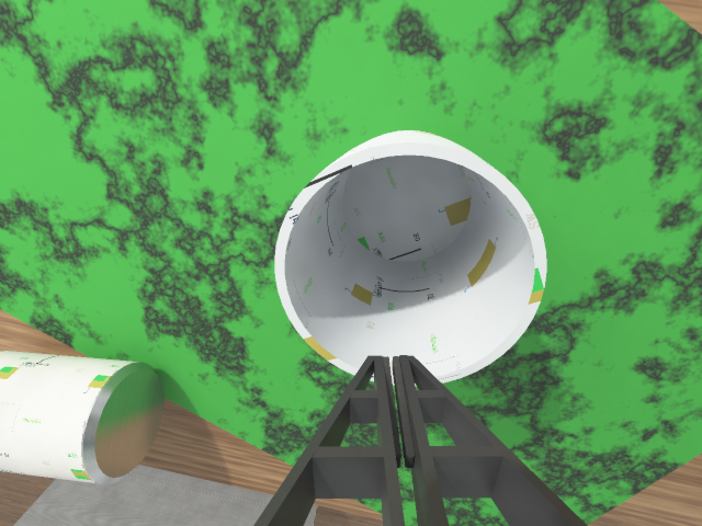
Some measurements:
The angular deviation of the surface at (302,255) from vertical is 2 degrees.
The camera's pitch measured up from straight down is 25 degrees.
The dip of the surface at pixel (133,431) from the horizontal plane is 90 degrees.
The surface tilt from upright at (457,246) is 6 degrees.
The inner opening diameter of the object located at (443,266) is 0.076 m.
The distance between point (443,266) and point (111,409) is 0.213 m.
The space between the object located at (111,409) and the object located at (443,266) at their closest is 0.162 m.
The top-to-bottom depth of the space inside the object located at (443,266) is 0.092 m.
